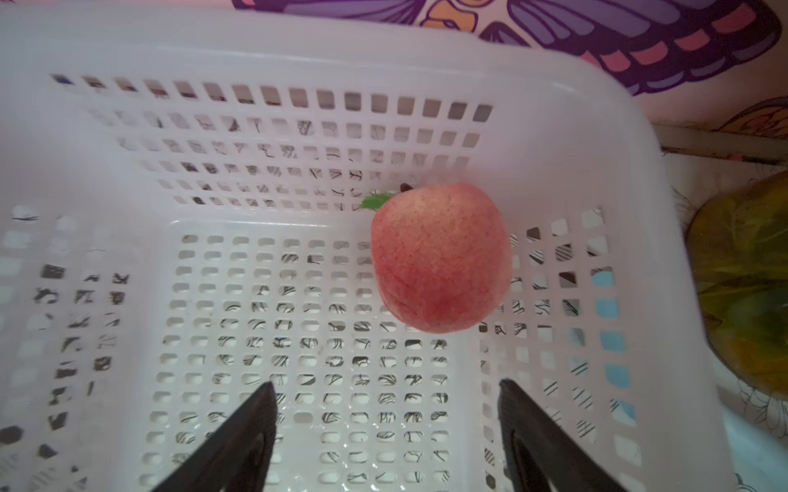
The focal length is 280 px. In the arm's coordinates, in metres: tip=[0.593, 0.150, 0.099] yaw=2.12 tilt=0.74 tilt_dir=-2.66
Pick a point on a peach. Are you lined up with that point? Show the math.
Peach: at (441, 250)
Spot straight below the gripper: (381, 366)
Gap right in the picture ≈ 0.021 m
Gap up in the picture ≈ 0.050 m
Picture right, in the arm's axes = (cos(yaw), sin(yaw)) = (cos(2.12), sin(2.12)) = (-0.522, 0.853)
Picture up, in the arm's axes = (-sin(yaw), cos(yaw)) = (-0.853, -0.522)
Move = gap right × picture right + gap up × picture up = 0.021 × (-0.522, 0.853) + 0.050 × (-0.853, -0.522) = (-0.054, -0.008) m
Target = tip + move = (0.593, 0.150) + (-0.054, -0.008) = (0.539, 0.142) m
Distance to move = √((-0.054)² + (-0.008)²) = 0.055 m
Lined up (within 0.02 m)? 0.055 ≥ 0.02, so no
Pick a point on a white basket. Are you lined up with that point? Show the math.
White basket: at (220, 247)
Spot straight below the gripper: (381, 366)
Gap right in the picture ≈ -0.104 m
Gap up in the picture ≈ 0.067 m
Picture right, in the arm's axes = (cos(yaw), sin(yaw)) = (cos(2.12), sin(2.12)) = (-0.522, 0.853)
Picture up, in the arm's axes = (-sin(yaw), cos(yaw)) = (-0.853, -0.522)
Move = gap right × picture right + gap up × picture up = -0.104 × (-0.522, 0.853) + 0.067 × (-0.853, -0.522) = (-0.003, -0.124) m
Target = tip + move = (0.593, 0.150) + (-0.003, -0.124) = (0.590, 0.026) m
Distance to move = √((-0.003)² + (-0.124)²) = 0.124 m
Lined up (within 0.02 m)? 0.124 ≥ 0.02, so no
